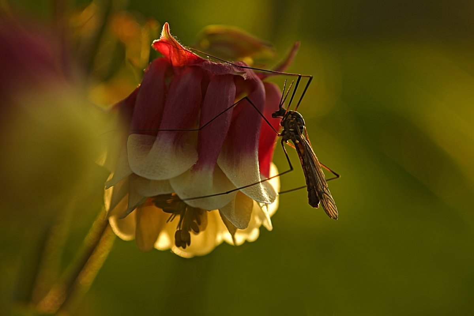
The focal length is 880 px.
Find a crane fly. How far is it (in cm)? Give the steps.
Position in the image: (286, 134)
Opposite edges: (190, 47), (336, 218)
Apparent span = sqrt((336 - 190)^2 + (218 - 47)^2) = 225 px
True span ≈ 4.1 cm
Depth = focal length * true span / apparent span = 880 * 4.1 / 225 = 16.0 cm
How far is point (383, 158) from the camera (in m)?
0.19
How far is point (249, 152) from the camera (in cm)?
13.0
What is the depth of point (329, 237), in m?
0.18
